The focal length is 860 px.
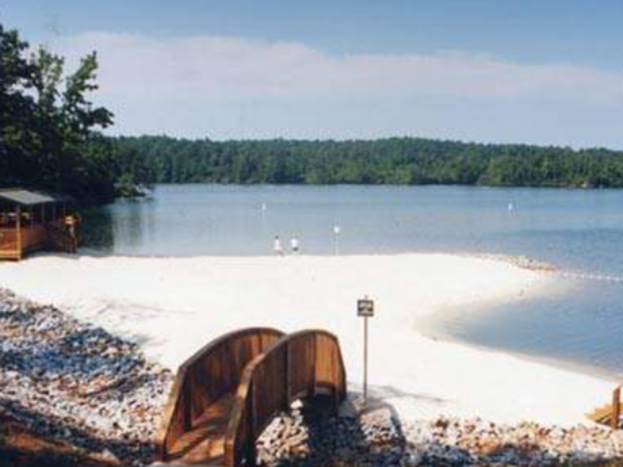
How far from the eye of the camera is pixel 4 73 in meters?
53.1

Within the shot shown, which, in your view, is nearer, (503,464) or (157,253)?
(503,464)

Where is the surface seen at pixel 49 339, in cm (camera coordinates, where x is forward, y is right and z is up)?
(2492, -751, -305)

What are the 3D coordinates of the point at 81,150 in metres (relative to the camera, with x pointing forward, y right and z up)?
(67.96, -17.66, 6.29)

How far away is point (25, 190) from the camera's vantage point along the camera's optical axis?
4461 centimetres

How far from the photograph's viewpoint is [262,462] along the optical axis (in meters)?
12.2

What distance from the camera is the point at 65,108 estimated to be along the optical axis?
2367 inches

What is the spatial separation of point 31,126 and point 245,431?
45.5m

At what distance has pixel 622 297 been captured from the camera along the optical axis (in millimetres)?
45315

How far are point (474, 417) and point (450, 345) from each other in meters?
10.1

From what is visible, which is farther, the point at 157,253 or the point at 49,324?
the point at 157,253

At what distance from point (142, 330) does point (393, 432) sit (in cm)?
1195

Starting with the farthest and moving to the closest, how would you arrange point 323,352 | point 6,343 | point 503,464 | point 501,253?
point 501,253, point 6,343, point 323,352, point 503,464

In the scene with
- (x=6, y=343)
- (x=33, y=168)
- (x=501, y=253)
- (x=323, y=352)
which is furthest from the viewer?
(x=501, y=253)

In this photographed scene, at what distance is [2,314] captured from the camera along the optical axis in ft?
87.9

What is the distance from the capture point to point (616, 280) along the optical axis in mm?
51742

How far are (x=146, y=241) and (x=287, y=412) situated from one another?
55976mm

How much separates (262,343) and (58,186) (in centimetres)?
4546

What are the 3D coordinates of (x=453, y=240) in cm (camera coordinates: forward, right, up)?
(7851, 1292, -64)

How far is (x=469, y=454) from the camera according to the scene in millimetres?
15255

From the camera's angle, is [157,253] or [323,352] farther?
[157,253]

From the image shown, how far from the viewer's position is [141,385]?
2086cm

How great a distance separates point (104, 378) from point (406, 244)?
176 feet
